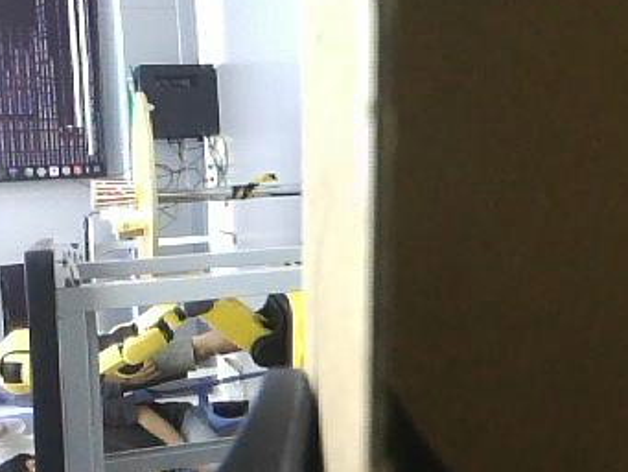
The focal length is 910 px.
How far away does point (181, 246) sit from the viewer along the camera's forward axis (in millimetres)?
4523

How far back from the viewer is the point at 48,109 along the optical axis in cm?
452.5

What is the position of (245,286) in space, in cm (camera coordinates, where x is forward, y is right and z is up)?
(147.8, -11.0, -8.2)

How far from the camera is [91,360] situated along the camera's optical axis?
4.877 feet

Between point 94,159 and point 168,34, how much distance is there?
0.732 m

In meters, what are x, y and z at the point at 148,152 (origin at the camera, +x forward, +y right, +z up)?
(2.692, -0.491, 0.249)

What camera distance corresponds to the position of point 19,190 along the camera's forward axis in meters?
4.556

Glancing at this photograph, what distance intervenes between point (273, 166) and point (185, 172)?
38.76 inches

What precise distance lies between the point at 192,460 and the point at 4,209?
284.8cm

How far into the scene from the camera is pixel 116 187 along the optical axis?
310.3 centimetres

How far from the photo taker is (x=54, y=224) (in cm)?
460.2

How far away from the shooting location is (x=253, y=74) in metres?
3.742

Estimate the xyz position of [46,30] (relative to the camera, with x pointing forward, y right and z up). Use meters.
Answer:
(4.477, -1.317, 1.017)

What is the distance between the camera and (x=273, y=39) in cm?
342.4

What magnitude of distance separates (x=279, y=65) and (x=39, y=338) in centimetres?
212.5

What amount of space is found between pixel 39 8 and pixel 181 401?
85.87 inches

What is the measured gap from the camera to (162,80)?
4308 millimetres

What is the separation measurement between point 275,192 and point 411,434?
2882mm
